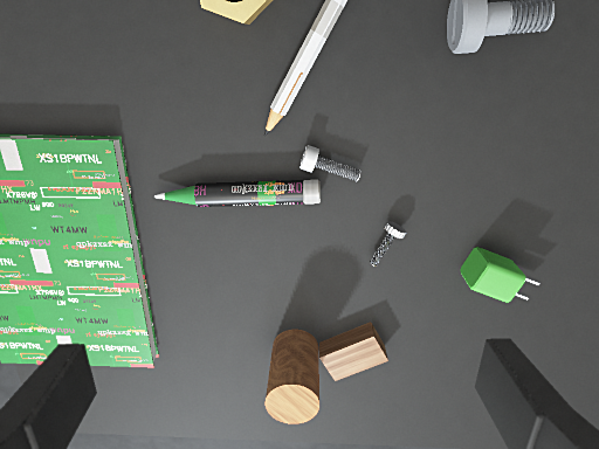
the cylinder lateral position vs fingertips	0.3 cm right.
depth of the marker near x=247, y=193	25.6 cm.
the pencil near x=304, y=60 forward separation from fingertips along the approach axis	16.1 cm.
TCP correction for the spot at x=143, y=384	12.4 cm left, 18.5 cm down.
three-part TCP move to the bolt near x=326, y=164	2.4 cm right, 1.0 cm up, 16.1 cm forward.
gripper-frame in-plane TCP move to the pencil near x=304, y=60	1.0 cm right, 7.0 cm up.
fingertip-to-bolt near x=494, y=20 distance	19.7 cm.
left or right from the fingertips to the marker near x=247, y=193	Left.
